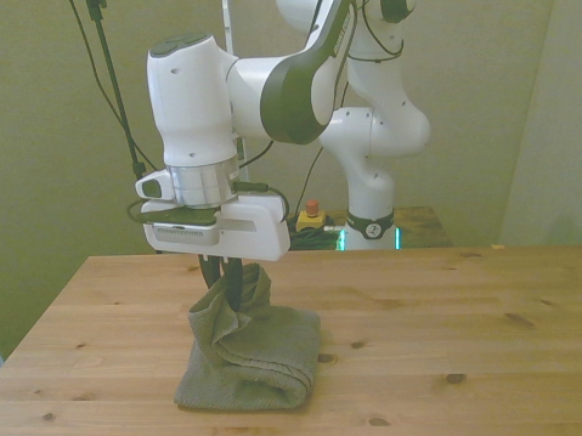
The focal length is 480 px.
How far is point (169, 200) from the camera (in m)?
0.596
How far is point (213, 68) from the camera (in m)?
0.513
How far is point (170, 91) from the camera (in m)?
0.505
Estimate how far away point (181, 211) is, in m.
0.614
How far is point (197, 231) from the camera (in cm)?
61.7
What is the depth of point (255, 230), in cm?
58.3
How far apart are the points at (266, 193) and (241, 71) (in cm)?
14.5
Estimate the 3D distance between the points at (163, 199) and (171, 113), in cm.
11.9
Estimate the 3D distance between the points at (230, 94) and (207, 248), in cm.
19.1
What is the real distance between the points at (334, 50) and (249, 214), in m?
0.224
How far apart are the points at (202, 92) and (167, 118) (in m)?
0.048
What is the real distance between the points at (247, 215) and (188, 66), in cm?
17.2
